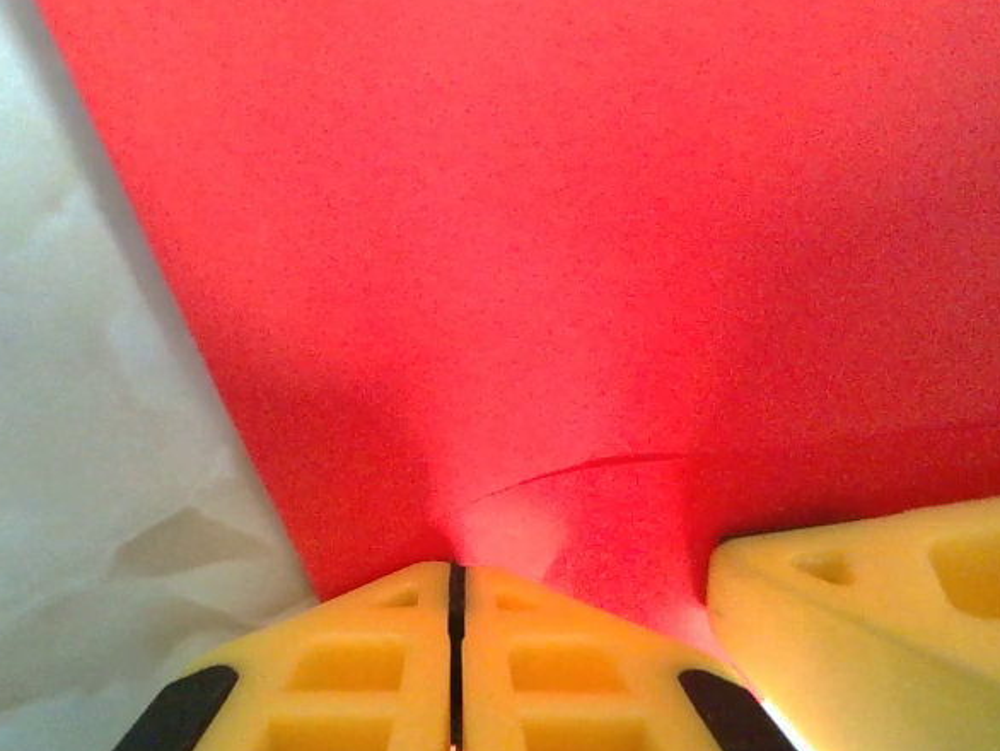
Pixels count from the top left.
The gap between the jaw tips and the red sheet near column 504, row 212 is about 2.1 inches.
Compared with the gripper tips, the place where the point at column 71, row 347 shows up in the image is higher.
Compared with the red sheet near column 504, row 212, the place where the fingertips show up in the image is lower.
